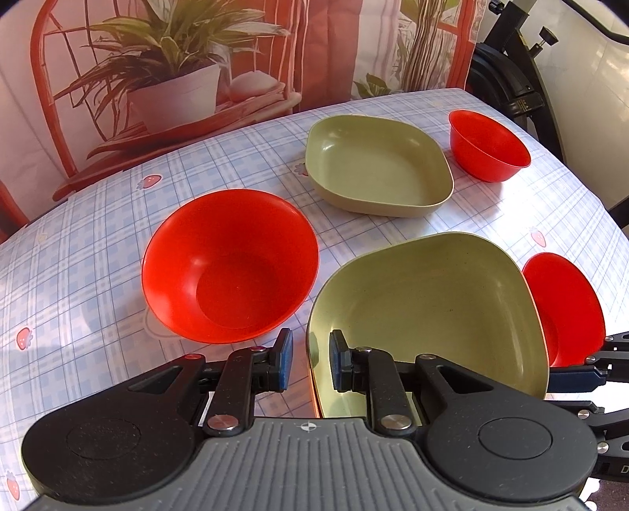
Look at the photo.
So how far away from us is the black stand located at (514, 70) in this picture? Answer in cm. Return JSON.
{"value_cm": 49.1}
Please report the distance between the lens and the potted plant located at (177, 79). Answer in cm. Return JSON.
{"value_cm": 30.9}
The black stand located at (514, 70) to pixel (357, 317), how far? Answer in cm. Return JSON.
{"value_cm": 79.4}
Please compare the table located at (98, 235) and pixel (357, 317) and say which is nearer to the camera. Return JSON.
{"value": "pixel (357, 317)"}
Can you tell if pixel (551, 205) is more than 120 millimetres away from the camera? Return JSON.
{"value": true}
